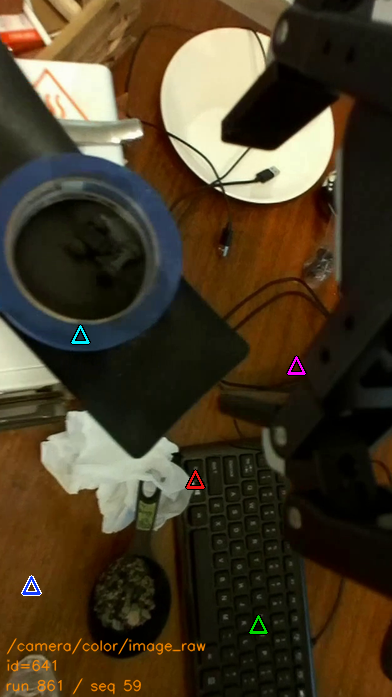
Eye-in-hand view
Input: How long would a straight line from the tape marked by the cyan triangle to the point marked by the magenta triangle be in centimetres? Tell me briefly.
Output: Approximately 36.4 cm.
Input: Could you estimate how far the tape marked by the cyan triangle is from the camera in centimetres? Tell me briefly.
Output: Somewhere near 24.5 cm.
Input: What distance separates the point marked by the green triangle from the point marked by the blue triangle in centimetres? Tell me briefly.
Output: About 24.0 cm.
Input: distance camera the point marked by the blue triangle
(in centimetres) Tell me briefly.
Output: The point marked by the blue triangle sits about 44.2 cm away.
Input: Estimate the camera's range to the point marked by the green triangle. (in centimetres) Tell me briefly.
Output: Approximately 48.1 cm.
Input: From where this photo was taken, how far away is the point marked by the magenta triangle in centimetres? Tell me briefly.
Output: It's 55.7 cm away.
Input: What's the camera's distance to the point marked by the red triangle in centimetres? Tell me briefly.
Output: 48.6 cm, roughly.
